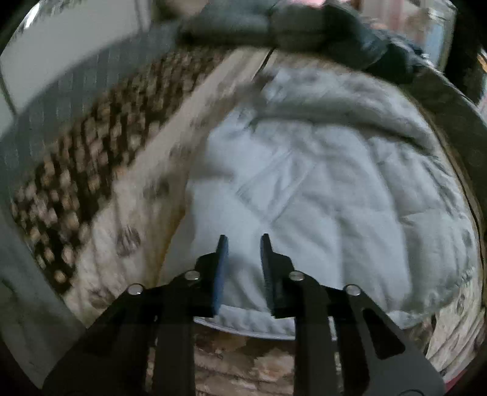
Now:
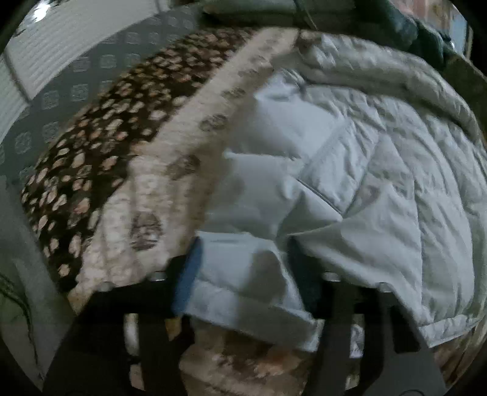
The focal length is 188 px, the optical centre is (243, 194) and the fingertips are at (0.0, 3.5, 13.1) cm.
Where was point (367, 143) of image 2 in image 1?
[298, 172]
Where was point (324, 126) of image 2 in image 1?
[261, 160]
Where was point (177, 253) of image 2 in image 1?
[154, 258]
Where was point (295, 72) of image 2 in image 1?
[250, 106]
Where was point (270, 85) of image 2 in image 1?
[225, 123]
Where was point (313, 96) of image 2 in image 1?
[260, 132]
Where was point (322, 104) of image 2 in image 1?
[266, 139]
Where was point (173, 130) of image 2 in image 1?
[147, 157]
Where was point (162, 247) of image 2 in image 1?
[142, 254]
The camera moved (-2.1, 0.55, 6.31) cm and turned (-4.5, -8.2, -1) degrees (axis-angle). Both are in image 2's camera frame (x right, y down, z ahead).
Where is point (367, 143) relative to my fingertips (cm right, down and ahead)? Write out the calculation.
Same point in image 1: (298, 172)
Lens distortion: too large to triangulate
Depth ~ 14.6 cm
Right of the camera ~ 11.8 cm
Down from the camera ~ -4.9 cm
Offset = (right, down, depth) - fingertips = (11.8, -4.9, 14.6) - (0.0, 3.5, 13.1) = (11.8, -8.4, 1.5) cm
Between the fingers? no
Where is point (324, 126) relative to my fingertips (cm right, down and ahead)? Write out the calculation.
Same point in image 1: (261, 160)
Lens distortion: too large to triangulate
Depth ~ 15.2 cm
Right of the camera ~ 7.4 cm
Down from the camera ~ -6.3 cm
Offset = (right, down, depth) - fingertips = (7.4, -6.3, 15.2) - (0.0, 3.5, 13.1) = (7.4, -9.8, 2.1) cm
Between the fingers? no
